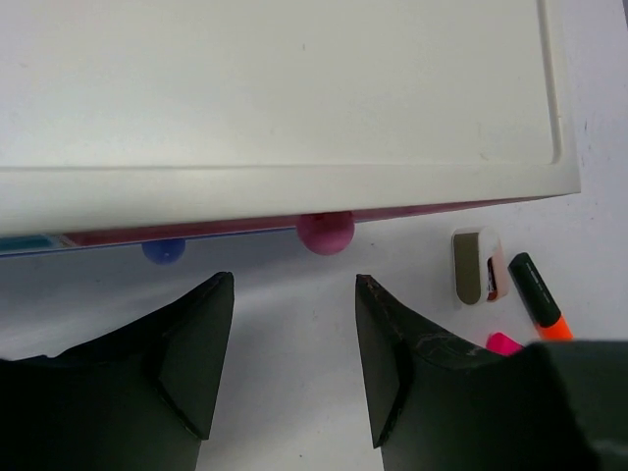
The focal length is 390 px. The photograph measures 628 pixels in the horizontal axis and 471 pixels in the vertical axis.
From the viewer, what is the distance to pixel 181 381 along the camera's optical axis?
0.292 ft

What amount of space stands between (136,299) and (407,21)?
18.4 cm

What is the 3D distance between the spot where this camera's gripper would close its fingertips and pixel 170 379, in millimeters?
73

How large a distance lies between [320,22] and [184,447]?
0.103m

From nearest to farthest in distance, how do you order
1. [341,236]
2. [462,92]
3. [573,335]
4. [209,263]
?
[462,92] < [341,236] < [209,263] < [573,335]

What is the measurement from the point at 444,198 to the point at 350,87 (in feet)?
0.120

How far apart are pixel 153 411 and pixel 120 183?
44 millimetres

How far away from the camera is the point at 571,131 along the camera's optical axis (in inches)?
5.04

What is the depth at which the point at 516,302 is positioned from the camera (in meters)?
0.367

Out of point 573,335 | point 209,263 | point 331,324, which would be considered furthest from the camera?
point 573,335

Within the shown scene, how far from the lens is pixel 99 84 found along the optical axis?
0.062 m

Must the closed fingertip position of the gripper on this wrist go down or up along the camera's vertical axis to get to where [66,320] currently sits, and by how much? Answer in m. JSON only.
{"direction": "down", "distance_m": 0.024}

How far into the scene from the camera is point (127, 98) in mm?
63

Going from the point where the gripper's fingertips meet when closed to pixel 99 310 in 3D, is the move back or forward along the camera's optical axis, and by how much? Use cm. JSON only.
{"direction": "forward", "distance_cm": 4.9}

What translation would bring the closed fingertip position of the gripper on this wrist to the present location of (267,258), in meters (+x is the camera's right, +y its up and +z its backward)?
(-0.020, 0.004, -0.097)

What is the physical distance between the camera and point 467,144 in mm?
104

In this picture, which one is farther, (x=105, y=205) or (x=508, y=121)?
(x=508, y=121)

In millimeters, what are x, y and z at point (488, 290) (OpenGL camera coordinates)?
(147, -42, -311)

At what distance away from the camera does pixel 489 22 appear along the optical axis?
0.112 metres

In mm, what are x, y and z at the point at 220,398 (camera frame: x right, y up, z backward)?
(-51, -94, -226)

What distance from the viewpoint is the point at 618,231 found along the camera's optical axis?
18.73 inches

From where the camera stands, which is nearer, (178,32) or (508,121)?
(178,32)

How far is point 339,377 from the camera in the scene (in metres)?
0.266

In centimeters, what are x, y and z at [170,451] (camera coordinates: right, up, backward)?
(-3.0, -4.7, -8.3)

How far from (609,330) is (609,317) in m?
0.015

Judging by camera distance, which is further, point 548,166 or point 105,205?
point 548,166

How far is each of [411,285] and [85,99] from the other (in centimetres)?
27.6
